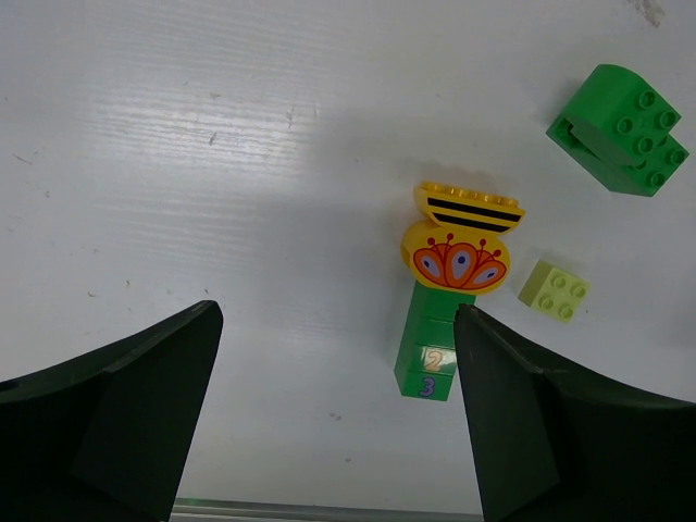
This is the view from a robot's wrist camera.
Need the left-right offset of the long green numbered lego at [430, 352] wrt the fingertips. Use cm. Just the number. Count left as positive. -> -5.9
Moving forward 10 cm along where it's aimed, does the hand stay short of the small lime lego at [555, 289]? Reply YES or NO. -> NO.
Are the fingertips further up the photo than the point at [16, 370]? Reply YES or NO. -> YES.
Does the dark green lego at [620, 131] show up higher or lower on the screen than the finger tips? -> Higher.
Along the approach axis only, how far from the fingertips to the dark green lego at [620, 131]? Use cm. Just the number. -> 11.0
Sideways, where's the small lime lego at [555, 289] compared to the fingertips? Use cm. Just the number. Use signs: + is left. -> -14.4
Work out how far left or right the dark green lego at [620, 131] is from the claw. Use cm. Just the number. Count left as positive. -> -14.5
